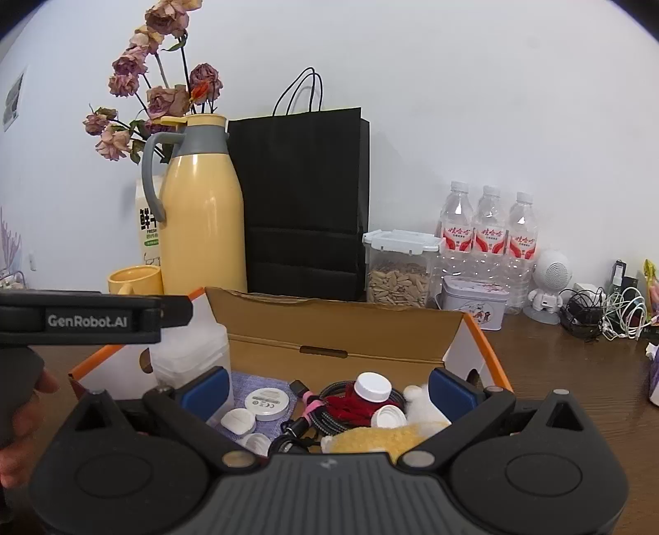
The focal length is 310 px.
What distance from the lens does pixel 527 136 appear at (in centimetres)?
43.3

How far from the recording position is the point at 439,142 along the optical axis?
487 millimetres

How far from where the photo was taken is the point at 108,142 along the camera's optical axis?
1.277 feet

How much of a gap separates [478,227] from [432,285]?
0.474 ft

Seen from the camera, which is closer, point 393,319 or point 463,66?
point 393,319

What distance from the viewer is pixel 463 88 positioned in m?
0.436

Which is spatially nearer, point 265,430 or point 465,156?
point 265,430

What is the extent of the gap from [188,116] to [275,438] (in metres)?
0.420

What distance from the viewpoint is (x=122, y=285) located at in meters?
0.375

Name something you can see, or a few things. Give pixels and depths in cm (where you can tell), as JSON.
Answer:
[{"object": "white cap", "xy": [373, 389], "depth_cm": 23.2}, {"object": "coiled black cable", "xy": [323, 421]}]

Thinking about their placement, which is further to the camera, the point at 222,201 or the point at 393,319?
the point at 222,201

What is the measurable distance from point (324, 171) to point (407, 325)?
271mm

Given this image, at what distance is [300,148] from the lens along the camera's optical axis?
1.487ft

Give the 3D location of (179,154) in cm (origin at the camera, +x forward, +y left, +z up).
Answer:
(36.4, 21.5, 20.3)

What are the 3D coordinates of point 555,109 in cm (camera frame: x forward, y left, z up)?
(39.2, -43.9, 36.8)

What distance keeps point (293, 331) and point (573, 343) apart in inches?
17.91

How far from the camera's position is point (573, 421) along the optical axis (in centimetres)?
6.2

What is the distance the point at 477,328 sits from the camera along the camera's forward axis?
0.281 m
